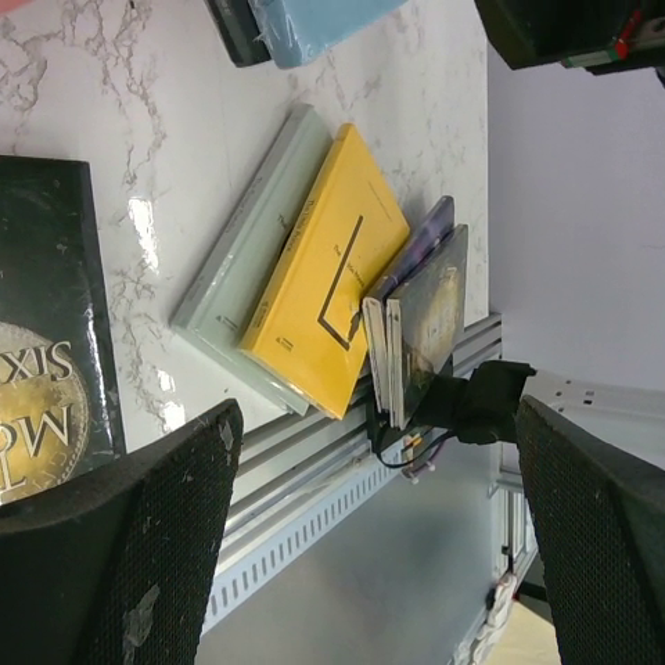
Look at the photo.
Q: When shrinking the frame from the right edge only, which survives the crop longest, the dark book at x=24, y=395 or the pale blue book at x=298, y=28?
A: the dark book
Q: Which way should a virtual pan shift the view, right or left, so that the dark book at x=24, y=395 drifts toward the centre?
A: left
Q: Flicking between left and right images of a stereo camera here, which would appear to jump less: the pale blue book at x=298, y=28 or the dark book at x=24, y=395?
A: the dark book
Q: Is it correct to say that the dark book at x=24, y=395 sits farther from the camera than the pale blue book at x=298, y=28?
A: yes
